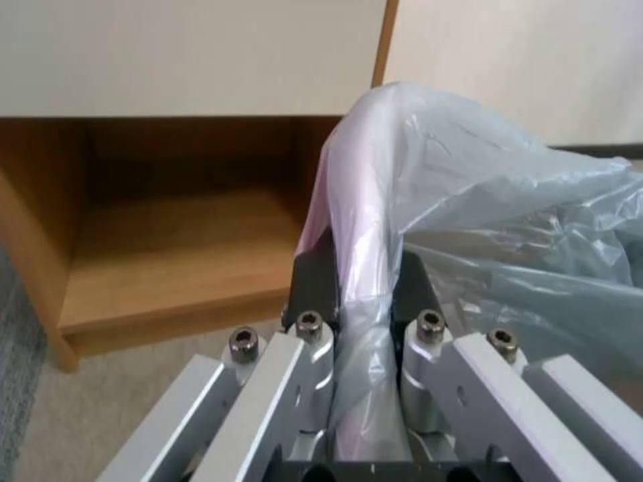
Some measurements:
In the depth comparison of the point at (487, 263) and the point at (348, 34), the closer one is the point at (487, 263).
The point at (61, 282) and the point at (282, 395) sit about 19.4 in from each other.
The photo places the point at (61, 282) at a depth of 17.0 in.
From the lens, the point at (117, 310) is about 17.2 in away.
